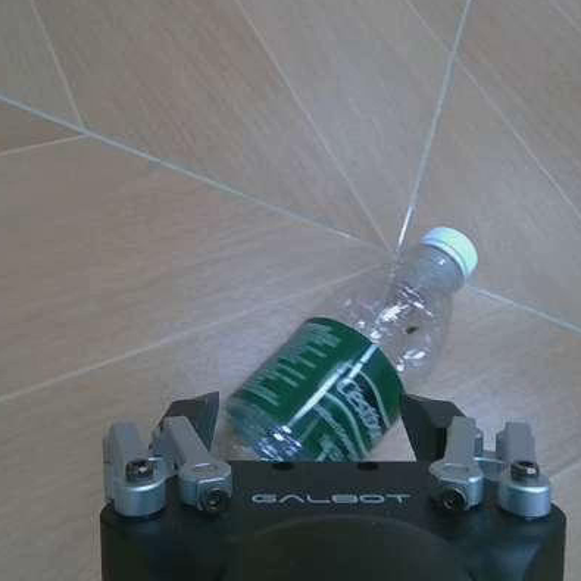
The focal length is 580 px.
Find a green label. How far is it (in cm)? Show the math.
Location: (330, 389)
Endpoints: (275, 353), (377, 440)
Span in pixels = √((377 − 275)² + (440 − 353)²) = 134 px
Actual span ≈ 5.5 cm
Depth = focal length × actual span ÷ span in pixels = 580 × 5.5 ÷ 134 = 23.8 cm
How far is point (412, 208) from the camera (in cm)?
37.6
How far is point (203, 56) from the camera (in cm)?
40.6
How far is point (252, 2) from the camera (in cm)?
44.5
